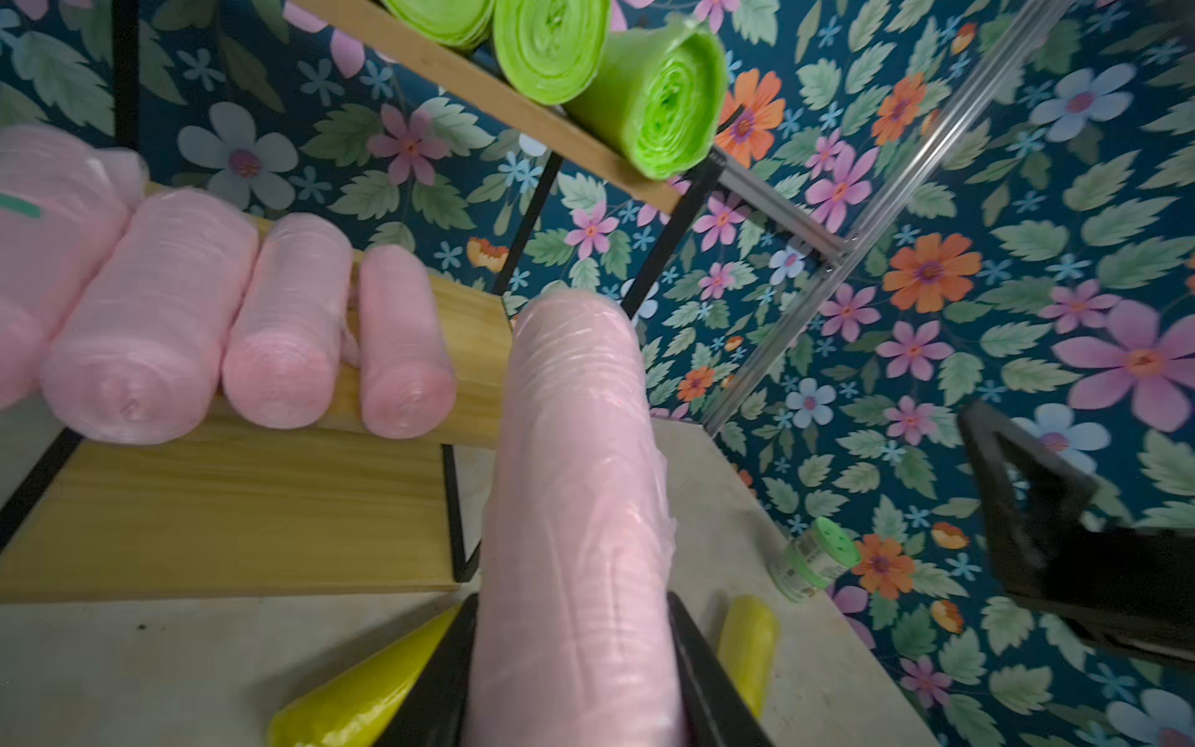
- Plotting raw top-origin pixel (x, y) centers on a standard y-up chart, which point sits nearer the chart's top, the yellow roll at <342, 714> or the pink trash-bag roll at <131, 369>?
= the yellow roll
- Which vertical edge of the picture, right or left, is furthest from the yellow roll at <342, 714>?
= right
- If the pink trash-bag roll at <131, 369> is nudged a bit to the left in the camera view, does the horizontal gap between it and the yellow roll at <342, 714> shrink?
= no
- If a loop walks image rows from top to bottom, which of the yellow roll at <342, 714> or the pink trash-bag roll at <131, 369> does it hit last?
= the yellow roll
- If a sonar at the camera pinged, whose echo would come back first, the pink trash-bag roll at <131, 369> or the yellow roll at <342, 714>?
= the pink trash-bag roll
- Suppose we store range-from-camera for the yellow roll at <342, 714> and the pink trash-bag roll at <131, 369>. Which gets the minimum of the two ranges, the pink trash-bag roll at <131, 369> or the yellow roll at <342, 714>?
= the pink trash-bag roll
